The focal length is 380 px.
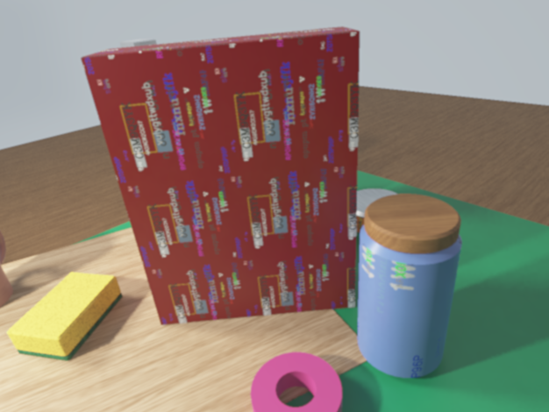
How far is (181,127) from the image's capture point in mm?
304

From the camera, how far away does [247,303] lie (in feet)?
1.285

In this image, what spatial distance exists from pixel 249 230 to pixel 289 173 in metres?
0.067

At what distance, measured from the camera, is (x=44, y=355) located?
0.372 metres

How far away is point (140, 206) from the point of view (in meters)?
0.335

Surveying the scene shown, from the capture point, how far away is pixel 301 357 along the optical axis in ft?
1.074

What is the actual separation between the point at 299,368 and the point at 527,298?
254 millimetres

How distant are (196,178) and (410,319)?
20.4 centimetres

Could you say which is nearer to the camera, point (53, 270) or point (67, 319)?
point (67, 319)

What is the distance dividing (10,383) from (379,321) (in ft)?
1.106

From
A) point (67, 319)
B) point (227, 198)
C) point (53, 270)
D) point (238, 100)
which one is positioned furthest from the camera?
point (53, 270)

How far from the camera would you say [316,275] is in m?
0.379

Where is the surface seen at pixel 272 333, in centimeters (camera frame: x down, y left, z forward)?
(12.6, 0.2, 37.8)

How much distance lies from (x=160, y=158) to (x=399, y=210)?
7.66 inches

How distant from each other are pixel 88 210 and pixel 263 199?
254.0cm

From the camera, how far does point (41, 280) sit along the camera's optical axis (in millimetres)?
488

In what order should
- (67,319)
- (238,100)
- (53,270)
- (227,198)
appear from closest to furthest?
1. (238,100)
2. (227,198)
3. (67,319)
4. (53,270)

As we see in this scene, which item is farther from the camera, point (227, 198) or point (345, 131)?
point (227, 198)

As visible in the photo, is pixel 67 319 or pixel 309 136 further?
pixel 67 319

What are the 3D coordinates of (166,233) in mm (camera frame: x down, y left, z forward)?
(25, 99, 349)

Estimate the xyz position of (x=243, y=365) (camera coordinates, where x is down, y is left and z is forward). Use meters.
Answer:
(0.145, 0.028, 0.348)

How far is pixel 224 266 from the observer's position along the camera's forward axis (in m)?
0.368

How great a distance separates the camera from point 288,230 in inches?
13.88
